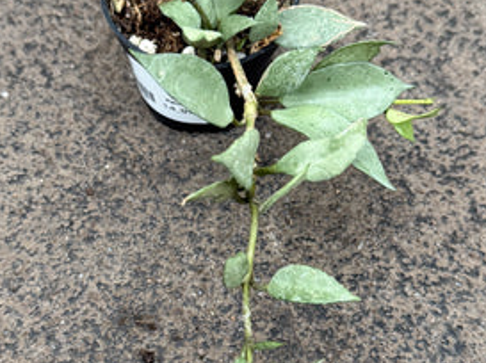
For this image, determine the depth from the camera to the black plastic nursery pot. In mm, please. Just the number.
540
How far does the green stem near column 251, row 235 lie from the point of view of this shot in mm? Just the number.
463
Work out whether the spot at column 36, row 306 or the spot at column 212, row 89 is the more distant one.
spot at column 36, row 306
